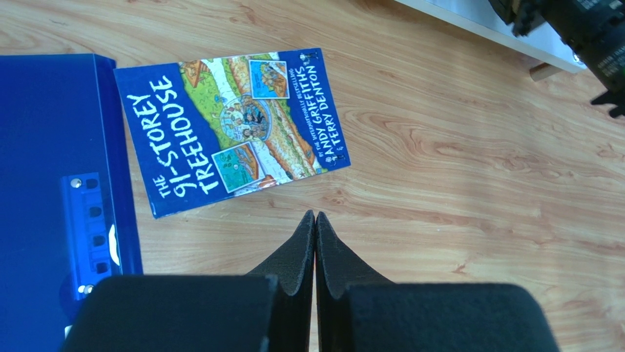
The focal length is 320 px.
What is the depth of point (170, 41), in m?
0.313
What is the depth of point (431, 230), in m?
0.399
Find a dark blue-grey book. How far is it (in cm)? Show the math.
Pixel: (233, 116)
Edge pixels: (134, 144), (330, 91)
Span in pixels = √((330 - 134)² + (144 - 91)²) = 203 px
Actual span ≈ 19.5 cm
Distance = focal length × actual span / span in pixels = 320 × 19.5 / 203 = 30.7 cm
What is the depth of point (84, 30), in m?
0.286
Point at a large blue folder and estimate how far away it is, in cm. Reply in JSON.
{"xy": [68, 221], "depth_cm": 25.2}
